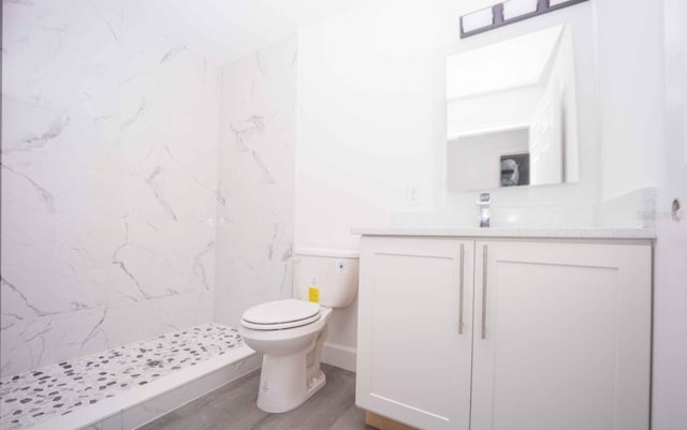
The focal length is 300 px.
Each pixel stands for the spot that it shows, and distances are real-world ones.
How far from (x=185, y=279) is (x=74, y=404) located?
1090 mm

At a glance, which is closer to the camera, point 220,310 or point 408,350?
point 408,350

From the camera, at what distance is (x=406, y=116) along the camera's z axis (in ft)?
5.74

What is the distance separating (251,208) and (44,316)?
50.9 inches

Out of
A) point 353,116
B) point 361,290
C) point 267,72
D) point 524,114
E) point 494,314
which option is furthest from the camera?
point 267,72

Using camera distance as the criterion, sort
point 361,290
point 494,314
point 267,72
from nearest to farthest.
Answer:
point 494,314 → point 361,290 → point 267,72

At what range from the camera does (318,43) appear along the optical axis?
210 cm

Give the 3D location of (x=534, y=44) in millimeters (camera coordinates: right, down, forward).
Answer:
(931, -834, 1462)

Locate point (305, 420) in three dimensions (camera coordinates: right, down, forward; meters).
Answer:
(-0.17, 0.90, 1.31)

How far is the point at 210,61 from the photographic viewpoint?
2.53 meters

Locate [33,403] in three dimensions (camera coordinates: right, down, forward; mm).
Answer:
(-1328, 810, 1283)

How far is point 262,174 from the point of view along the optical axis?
230 cm

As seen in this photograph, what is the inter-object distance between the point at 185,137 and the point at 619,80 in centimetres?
260

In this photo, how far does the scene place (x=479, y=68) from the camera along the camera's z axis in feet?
5.18

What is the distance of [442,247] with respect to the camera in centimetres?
109

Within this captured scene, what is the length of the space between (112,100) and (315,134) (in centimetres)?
124

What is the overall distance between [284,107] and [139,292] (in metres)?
1.64

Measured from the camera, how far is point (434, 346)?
3.54 ft

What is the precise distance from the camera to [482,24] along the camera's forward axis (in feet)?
5.09

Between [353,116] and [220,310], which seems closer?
[353,116]

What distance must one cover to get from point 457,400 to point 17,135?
1357 millimetres

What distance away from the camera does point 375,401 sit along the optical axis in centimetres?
119

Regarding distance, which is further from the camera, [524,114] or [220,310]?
[220,310]
